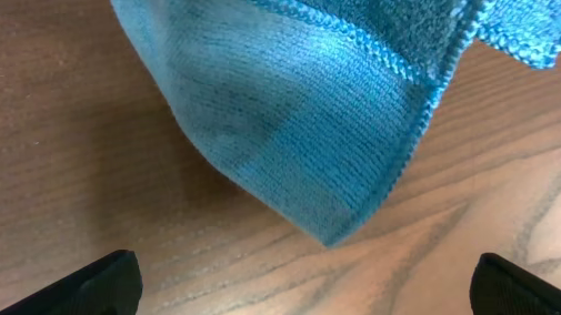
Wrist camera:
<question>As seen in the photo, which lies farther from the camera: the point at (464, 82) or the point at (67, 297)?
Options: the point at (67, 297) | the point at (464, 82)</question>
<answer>the point at (464, 82)</answer>
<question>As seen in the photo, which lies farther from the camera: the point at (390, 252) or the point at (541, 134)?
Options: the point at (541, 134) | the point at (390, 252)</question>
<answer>the point at (541, 134)</answer>
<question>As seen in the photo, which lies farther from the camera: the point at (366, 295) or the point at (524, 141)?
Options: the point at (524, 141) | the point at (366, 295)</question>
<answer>the point at (524, 141)</answer>
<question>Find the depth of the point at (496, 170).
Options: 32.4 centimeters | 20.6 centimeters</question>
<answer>20.6 centimeters</answer>
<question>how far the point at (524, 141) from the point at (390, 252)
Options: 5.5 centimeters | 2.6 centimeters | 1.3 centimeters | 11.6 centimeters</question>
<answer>11.6 centimeters</answer>
